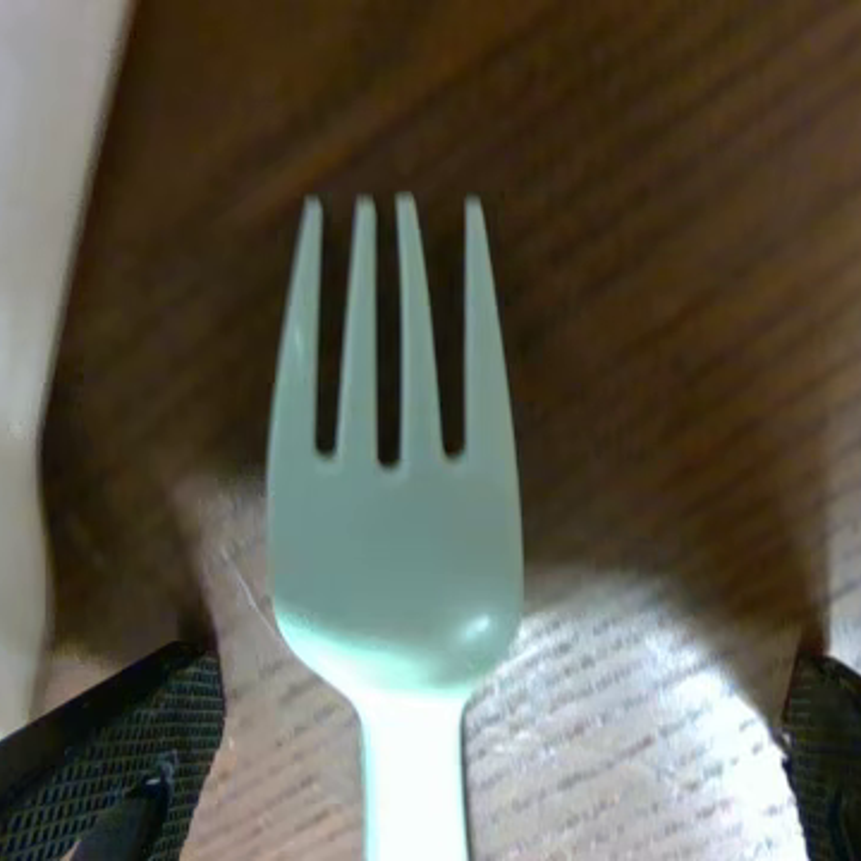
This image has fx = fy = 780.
Suppose the image is mirrored so that its top and bottom trade places. Is the white handle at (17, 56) then on the right or left side?
left

To move the white handle toward the middle of the image, do I slide it left or right?
right

